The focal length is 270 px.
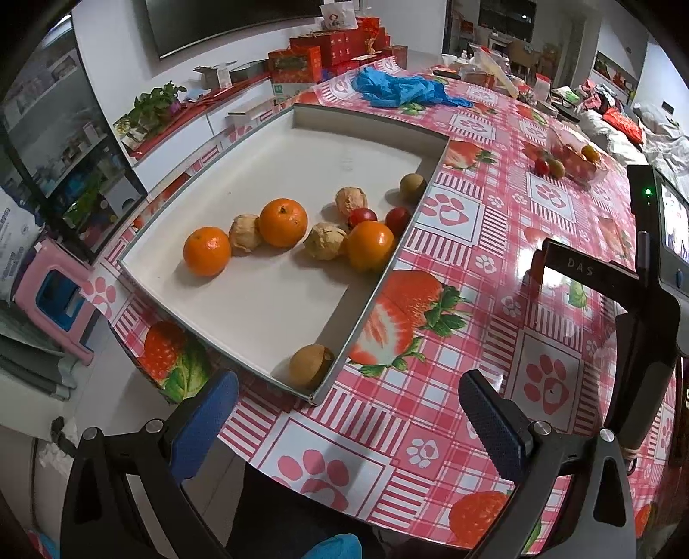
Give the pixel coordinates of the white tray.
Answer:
[375,283]

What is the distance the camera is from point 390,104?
347 millimetres

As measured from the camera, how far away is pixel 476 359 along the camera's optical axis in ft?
0.53

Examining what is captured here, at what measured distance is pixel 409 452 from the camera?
13.4 cm

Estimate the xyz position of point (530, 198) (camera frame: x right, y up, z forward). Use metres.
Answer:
(0.216, 0.113, 0.244)

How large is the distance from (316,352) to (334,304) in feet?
0.15

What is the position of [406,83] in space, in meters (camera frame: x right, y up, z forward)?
(0.109, 0.386, 0.365)

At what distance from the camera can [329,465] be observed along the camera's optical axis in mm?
131

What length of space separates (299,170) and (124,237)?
195 mm

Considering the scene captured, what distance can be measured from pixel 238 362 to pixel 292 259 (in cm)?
9.3

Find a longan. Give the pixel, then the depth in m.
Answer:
[311,366], 0.138 m

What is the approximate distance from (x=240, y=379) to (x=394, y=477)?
11.4 centimetres

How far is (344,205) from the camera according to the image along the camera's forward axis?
8.02 inches

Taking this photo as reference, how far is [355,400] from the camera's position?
0.498 ft

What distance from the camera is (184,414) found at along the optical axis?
0.228 ft

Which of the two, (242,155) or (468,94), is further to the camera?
(468,94)

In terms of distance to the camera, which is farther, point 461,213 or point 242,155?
point 242,155

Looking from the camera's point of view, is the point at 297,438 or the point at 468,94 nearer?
the point at 297,438

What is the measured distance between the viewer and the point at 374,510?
0.381ft
